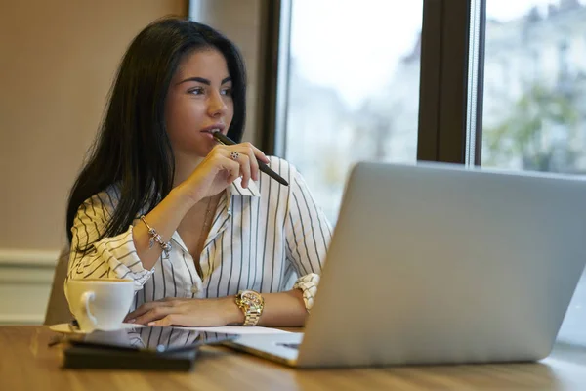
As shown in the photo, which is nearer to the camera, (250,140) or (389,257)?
(389,257)

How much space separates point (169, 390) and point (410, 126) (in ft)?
3.91

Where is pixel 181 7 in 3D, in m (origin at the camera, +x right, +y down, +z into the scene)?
(-0.38, -0.63, 2.65)

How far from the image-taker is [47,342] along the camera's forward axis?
1034mm

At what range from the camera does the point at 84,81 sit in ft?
8.39

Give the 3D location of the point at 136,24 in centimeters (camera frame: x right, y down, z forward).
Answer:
(-52, -56, 259)

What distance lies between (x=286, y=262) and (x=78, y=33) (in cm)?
124

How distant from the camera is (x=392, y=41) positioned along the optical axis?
1918 mm

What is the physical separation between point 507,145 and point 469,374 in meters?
0.73

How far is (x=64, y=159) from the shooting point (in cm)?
255

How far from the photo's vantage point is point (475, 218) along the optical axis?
32.9 inches

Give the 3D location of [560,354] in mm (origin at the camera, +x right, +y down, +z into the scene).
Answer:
(433, 257, 1270)

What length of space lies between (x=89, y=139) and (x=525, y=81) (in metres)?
1.56

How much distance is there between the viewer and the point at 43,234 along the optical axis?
2531 millimetres

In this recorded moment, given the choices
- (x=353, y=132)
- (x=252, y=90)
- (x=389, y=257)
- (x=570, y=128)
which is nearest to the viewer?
(x=389, y=257)

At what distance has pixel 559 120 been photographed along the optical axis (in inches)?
53.9

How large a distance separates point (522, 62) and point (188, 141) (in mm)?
694

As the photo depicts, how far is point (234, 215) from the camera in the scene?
1.64 metres

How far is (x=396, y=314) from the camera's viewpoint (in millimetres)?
844

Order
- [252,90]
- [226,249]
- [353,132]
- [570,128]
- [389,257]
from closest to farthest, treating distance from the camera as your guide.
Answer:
[389,257]
[570,128]
[226,249]
[353,132]
[252,90]

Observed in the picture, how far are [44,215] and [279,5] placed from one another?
1.01m

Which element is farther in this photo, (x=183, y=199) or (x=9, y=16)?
(x=9, y=16)
